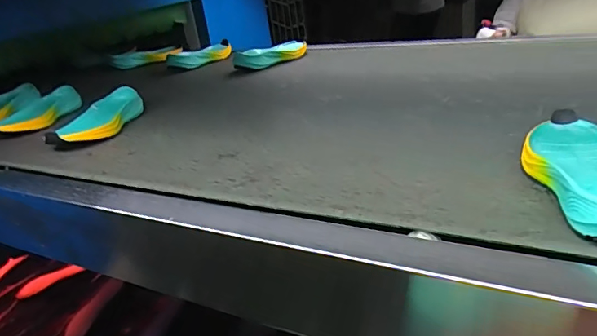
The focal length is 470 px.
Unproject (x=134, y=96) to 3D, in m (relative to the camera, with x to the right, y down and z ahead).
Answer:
(-0.286, -0.124, 0.817)

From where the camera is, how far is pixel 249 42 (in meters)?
1.532

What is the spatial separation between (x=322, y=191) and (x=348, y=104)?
28.8cm

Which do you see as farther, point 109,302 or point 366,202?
point 109,302

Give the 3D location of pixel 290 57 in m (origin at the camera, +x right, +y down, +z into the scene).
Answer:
(-0.018, -0.250, 1.061)

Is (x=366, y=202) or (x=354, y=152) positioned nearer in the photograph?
(x=366, y=202)

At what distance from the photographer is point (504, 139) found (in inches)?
20.38

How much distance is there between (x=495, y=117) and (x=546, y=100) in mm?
77

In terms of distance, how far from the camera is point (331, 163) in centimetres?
51.8

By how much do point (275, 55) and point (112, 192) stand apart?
620 millimetres

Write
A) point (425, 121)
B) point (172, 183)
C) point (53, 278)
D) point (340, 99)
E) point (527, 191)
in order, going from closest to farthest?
point (527, 191) < point (172, 183) < point (425, 121) < point (340, 99) < point (53, 278)

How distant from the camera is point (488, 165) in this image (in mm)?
467

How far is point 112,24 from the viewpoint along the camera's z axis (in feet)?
3.949

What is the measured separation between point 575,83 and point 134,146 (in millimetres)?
611

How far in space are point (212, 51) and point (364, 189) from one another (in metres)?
0.850

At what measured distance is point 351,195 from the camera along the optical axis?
0.446 metres

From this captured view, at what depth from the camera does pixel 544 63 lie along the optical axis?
77.1 cm

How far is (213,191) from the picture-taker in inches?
19.47

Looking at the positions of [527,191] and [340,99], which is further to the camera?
[340,99]

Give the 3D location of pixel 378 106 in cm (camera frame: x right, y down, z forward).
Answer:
(11.7, -9.0, 68.3)

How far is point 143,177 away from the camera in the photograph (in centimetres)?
55.3

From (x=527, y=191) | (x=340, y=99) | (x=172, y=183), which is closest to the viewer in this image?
(x=527, y=191)

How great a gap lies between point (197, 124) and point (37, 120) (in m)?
0.333
